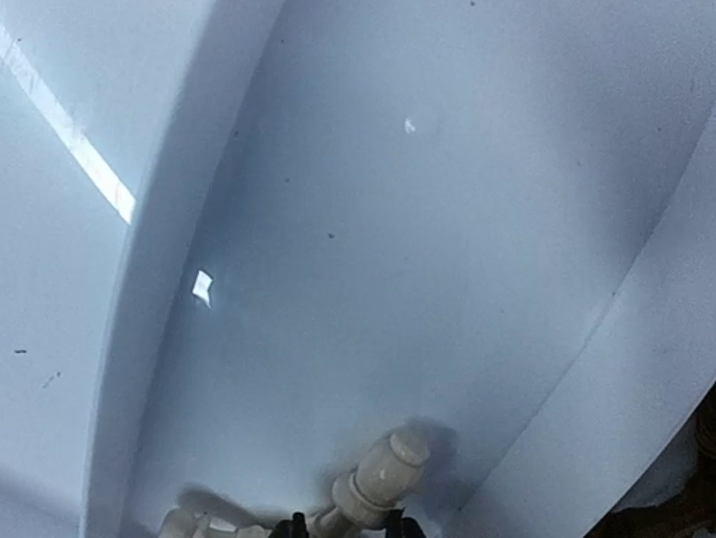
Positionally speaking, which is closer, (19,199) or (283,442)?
(19,199)

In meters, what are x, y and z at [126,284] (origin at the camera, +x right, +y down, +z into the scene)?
(-0.042, 0.003, 0.081)

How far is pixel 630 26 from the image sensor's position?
6.8 centimetres

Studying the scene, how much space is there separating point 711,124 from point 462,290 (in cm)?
5.9

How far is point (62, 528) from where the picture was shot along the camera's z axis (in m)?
0.098

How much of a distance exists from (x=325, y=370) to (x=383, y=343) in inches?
0.48

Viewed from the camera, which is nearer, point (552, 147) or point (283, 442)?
point (552, 147)

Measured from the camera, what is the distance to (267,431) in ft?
0.311

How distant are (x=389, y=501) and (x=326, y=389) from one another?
0.031m

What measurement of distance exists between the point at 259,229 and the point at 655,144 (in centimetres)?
7.3

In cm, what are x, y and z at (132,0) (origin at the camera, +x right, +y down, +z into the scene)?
(-3.6, -4.3, 6.4)

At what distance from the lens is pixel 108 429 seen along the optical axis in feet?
0.306

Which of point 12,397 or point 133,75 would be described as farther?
point 12,397

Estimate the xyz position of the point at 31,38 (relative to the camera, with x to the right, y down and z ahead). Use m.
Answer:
(-0.056, -0.041, 0.064)

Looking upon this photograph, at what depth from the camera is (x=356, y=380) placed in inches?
3.57

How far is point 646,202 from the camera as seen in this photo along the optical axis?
0.080 metres

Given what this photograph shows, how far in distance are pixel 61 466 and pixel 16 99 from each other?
0.284 ft

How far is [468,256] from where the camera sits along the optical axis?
0.082 meters

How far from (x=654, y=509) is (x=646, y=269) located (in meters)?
0.070

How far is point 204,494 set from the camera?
0.101m

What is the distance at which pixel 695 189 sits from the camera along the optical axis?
73mm
